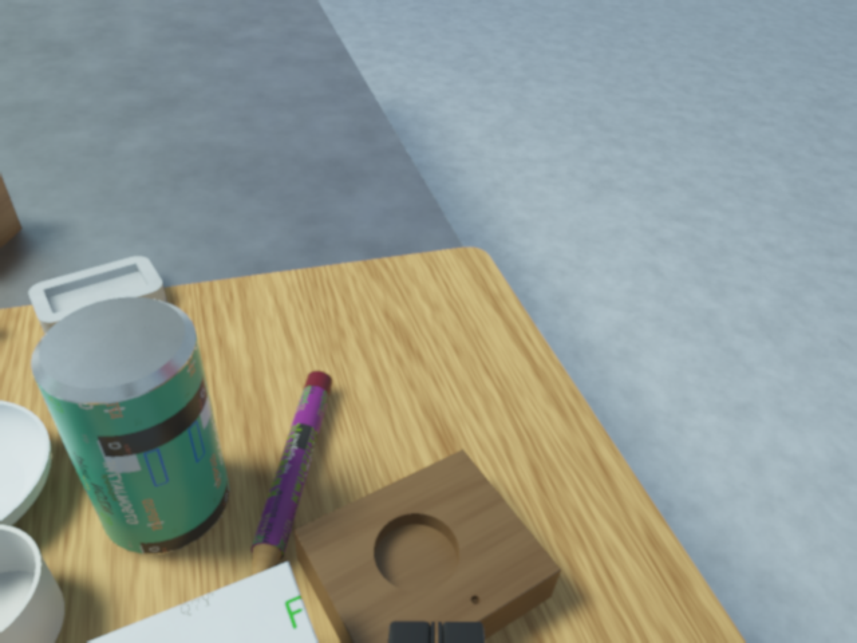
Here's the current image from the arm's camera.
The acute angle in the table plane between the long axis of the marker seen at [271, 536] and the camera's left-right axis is 85 degrees.
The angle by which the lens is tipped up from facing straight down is 49 degrees.
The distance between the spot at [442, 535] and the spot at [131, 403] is 16.5 cm.
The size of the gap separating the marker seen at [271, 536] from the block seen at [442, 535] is 0.5 cm.
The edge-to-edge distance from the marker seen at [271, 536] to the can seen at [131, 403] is 2.2 cm.
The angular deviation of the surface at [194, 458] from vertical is 0 degrees.
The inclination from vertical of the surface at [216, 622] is 90 degrees.
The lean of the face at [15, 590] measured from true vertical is 90 degrees.
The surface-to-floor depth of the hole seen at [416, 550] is 1.0 cm.
